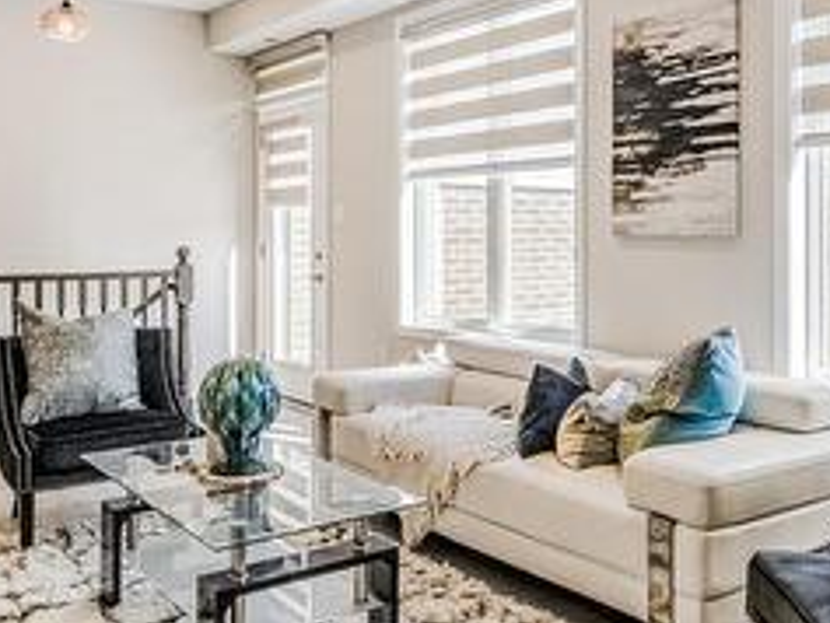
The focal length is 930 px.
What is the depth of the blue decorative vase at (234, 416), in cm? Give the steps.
Edges: (238, 356), (238, 476)
Real size ≈ 38.8 cm
Size in pixels = 476 - 356 = 120 px
Distance = focal length * real size / size in pixels = 930 * 38.8 / 120 = 300.7 cm
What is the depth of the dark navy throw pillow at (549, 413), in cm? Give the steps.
Edges: (578, 358), (519, 456)
Real size ≈ 43.4 cm
Size in pixels = sqrt((578 - 519)^2 + (456 - 358)^2) = 114 px
Distance = focal length * real size / size in pixels = 930 * 43.4 / 114 = 354.1 cm
